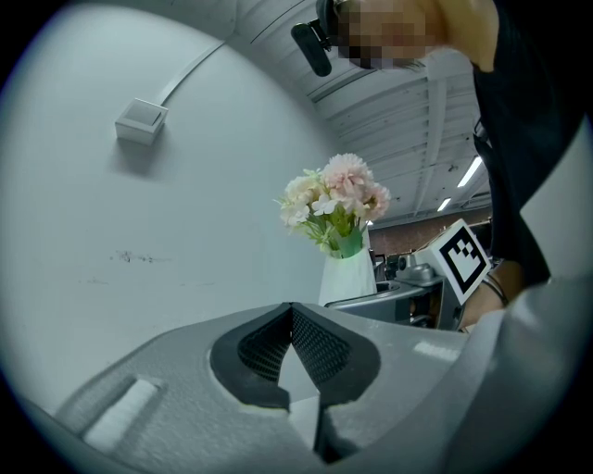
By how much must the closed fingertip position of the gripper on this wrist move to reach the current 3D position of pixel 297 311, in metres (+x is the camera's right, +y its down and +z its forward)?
(-0.005, 0.001, -0.013)

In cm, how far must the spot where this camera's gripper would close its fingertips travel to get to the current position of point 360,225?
10.9

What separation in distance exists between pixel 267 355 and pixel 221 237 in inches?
10.12

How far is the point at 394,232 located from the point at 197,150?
4.46 m

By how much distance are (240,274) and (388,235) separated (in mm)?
4342

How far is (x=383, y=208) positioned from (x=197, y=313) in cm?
34.8

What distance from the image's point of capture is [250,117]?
1.189 feet

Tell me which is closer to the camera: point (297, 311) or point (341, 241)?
point (297, 311)

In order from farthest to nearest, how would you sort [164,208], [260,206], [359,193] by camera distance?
[260,206] → [164,208] → [359,193]

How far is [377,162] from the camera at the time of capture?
1.82m

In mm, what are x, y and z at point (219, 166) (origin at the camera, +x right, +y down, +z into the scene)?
(-174, -169, 281)

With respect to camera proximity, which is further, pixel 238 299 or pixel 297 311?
pixel 238 299

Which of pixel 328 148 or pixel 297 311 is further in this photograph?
pixel 328 148

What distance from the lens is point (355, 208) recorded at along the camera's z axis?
0.14 meters

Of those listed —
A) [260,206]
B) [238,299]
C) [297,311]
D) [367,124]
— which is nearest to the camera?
[297,311]

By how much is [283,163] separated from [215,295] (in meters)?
0.47

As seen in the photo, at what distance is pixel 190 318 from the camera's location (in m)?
0.20

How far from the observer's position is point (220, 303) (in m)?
0.26

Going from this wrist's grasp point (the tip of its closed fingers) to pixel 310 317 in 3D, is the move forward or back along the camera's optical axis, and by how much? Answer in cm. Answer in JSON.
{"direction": "back", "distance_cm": 2.2}

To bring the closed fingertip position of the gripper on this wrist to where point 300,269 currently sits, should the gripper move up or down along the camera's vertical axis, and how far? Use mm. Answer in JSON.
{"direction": "down", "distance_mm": 55}

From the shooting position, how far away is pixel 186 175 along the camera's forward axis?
0.22 meters

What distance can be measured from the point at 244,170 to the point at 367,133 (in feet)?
5.93

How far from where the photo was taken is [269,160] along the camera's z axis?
416 millimetres

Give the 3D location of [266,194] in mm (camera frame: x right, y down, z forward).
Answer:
(-80, -128, 392)

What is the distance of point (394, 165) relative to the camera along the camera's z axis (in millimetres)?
1841

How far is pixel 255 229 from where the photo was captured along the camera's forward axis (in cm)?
35.0

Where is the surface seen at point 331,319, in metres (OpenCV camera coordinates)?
(0.025, 0.054, 0.083)
